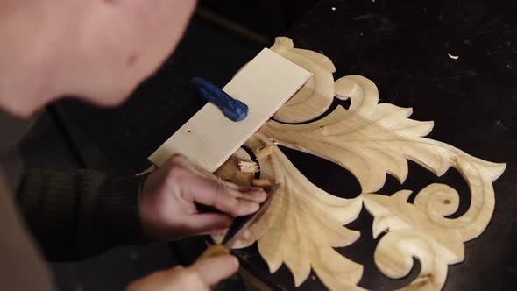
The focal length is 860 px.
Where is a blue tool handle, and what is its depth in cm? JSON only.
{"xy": [220, 99], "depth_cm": 113.4}
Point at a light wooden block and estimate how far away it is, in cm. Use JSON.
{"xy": [226, 132], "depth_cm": 111.2}
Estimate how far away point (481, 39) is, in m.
1.181
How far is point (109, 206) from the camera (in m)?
1.036
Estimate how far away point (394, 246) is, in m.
0.994
